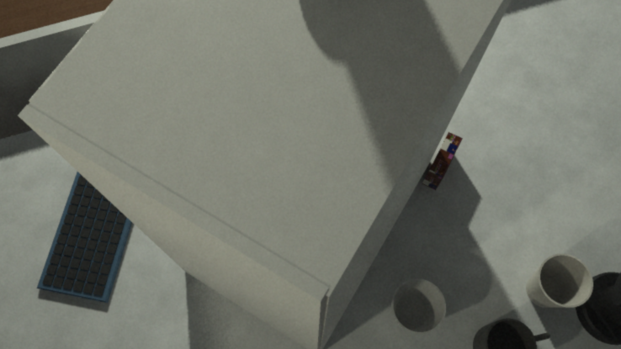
Q: What's the range from the camera to the box near (442, 161) (cm)? Just the number.
A: 109
Q: What's the range from the camera to the mug near (506, 346) (cm)? Just the number.
A: 106
Q: What's the range from the camera to the surface at (84, 194) (cm)? Just the number.
A: 114
Q: What's the range from the camera to the surface at (600, 295) (cm)? Just the number.
A: 105
